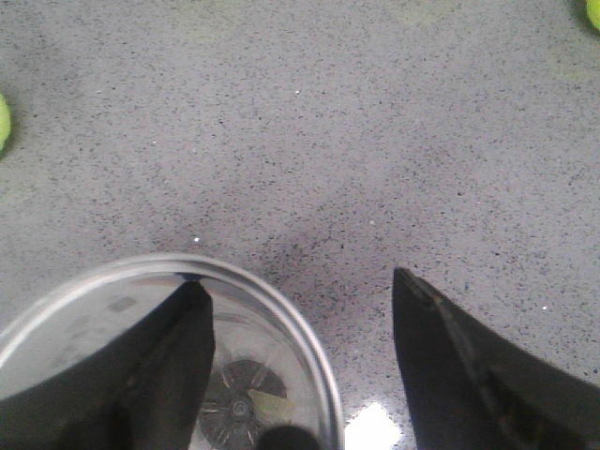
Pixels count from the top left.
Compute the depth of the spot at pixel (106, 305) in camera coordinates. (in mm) 193
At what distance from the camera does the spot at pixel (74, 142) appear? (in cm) 31.6
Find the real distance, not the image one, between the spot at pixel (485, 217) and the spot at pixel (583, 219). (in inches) 2.9
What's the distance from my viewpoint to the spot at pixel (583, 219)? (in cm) 33.8
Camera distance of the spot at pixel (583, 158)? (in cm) 35.6
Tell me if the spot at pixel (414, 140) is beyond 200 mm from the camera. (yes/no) yes
